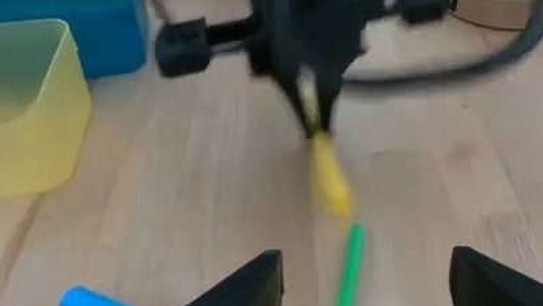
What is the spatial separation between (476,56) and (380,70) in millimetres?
95

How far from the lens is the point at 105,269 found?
272mm

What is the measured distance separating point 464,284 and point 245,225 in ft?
0.677

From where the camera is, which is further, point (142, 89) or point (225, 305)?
point (142, 89)

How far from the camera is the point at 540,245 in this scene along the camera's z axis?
0.827 feet

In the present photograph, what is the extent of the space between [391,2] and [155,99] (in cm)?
21.6

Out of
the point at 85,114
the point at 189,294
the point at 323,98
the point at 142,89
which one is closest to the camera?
the point at 189,294

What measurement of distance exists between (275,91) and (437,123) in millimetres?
138

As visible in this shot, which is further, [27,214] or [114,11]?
[114,11]

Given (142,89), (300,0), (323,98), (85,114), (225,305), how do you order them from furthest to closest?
(142,89) > (85,114) > (323,98) > (300,0) > (225,305)

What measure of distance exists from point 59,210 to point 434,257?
0.249m

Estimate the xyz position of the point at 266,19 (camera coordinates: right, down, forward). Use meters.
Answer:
(-0.002, -0.076, 0.262)

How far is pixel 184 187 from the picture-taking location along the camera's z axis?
316 mm

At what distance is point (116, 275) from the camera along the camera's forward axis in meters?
0.269

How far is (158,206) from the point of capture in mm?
305

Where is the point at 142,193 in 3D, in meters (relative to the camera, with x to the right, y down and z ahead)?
(-0.088, 0.029, 0.315)

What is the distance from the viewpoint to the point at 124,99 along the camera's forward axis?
0.395 meters

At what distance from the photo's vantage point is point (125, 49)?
16.22 inches

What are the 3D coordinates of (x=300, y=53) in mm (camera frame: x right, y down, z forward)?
(15, -50, 229)

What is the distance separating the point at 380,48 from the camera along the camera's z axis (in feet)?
1.384

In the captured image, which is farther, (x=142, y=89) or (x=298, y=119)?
(x=142, y=89)

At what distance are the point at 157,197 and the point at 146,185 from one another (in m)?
0.015

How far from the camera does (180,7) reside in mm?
507
